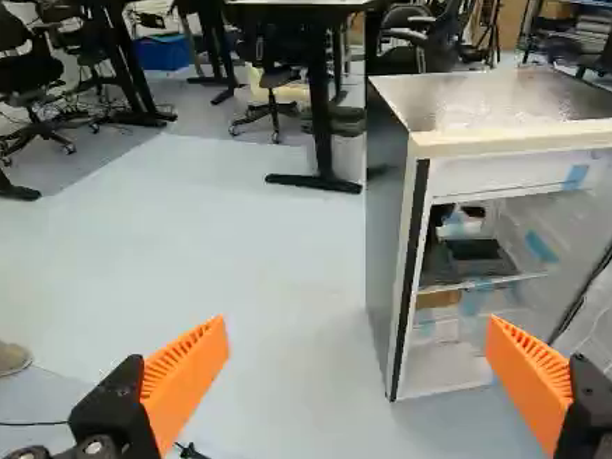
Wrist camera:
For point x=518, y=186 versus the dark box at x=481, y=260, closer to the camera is point x=518, y=186.
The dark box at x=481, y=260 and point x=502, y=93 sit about 39 cm from each other.
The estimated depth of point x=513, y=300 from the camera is 83 cm.
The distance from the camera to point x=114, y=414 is 12 cm.
